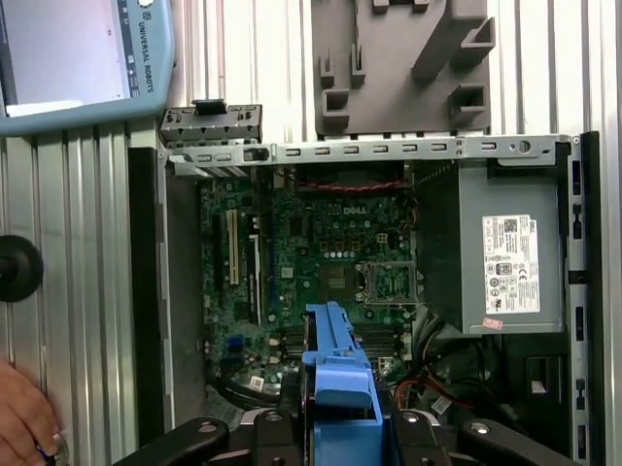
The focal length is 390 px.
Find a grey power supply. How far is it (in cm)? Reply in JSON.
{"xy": [510, 252], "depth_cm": 30.2}
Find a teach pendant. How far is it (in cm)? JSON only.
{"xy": [88, 58], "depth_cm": 44.0}
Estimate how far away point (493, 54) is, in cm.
45.5
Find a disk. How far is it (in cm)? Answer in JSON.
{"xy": [339, 364], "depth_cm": 13.8}
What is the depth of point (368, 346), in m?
0.443
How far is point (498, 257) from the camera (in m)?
0.302
